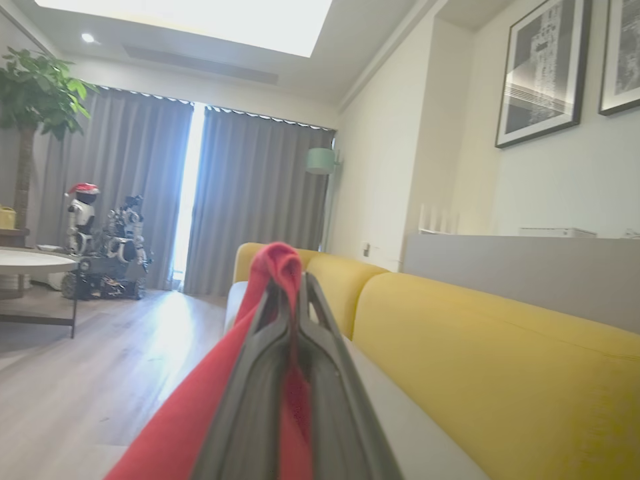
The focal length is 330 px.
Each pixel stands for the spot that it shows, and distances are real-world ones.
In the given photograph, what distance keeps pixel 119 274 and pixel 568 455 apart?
325.0cm

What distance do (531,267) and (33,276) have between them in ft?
12.081

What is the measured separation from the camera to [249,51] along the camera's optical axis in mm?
3033

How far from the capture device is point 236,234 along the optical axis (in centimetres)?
363.0

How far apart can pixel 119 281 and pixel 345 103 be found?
9.693ft

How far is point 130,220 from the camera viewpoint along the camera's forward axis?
3001mm

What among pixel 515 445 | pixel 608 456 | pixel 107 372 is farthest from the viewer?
pixel 107 372

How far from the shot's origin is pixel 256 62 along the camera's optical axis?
320.0 centimetres

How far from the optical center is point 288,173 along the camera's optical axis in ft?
12.423

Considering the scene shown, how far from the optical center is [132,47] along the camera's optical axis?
3086 mm

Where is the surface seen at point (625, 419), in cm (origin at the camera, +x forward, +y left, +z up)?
(55.5, -51.9, -30.4)

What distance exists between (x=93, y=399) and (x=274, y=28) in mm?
2505

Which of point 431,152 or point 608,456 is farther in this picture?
point 431,152

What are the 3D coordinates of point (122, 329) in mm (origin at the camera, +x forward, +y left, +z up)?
(2046, 1330, -604)

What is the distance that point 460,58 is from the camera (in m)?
2.048

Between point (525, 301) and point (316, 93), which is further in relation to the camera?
point (316, 93)

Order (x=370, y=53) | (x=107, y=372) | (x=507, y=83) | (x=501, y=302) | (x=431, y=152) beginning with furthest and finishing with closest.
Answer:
(x=370, y=53)
(x=431, y=152)
(x=507, y=83)
(x=107, y=372)
(x=501, y=302)

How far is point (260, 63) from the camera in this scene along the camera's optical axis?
322.0cm

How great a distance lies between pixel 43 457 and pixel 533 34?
253.4cm

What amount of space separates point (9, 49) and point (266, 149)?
94.29 inches

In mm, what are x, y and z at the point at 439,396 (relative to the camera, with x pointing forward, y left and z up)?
(921, -335, -440)

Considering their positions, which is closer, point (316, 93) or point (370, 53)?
point (370, 53)

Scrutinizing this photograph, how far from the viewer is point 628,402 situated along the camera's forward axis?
0.560 m
